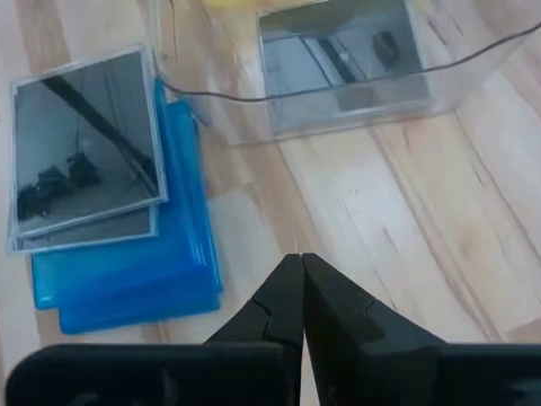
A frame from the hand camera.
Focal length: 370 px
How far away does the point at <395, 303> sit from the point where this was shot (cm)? 28.2
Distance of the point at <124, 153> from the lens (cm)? 28.6
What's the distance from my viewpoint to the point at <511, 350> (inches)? 1.4
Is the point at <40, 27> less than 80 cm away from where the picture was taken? Yep
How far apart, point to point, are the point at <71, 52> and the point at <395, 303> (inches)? 15.9
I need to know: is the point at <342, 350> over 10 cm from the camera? Nope
